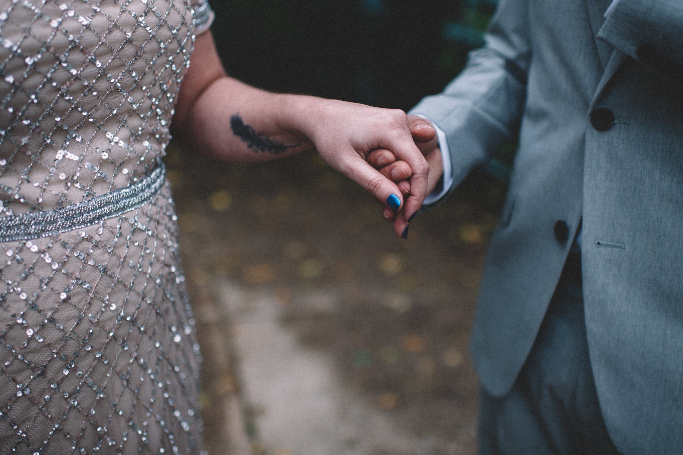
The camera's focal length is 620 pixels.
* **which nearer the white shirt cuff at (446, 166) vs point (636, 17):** point (636, 17)
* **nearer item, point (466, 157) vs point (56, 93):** point (56, 93)
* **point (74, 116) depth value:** 0.502 m
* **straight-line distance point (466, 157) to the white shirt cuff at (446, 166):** 0.031 m
